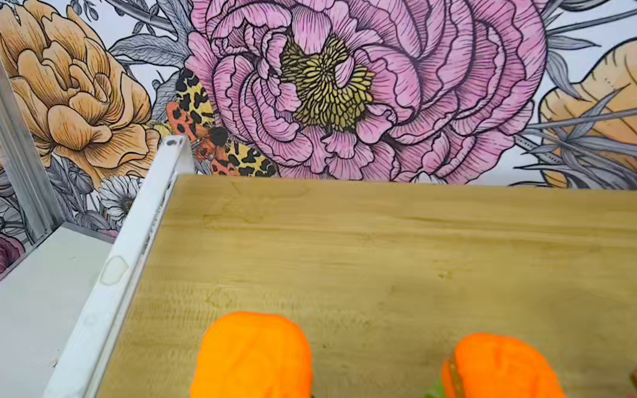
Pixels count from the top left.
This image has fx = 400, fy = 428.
**Less than 40 millimetres between the lens and the orange-and-green truck near [249, 377]?**
No.

**Quick one: depth of the spot at [310, 88]? In mm, please. Number only.**
420

**Checking: how far is the spot at [346, 281] from my camera right now? In mm, please. Number only.**
175

**Camera distance of the spot at [565, 214]? In mm, please. Number only.**
222

**I want to know how far the spot at [134, 247] is from the camera. In mm, please. Number only.**
144

**how far the orange-and-green truck near [249, 377] from the spot at [310, 88]
In mm, please. Number only.**
366

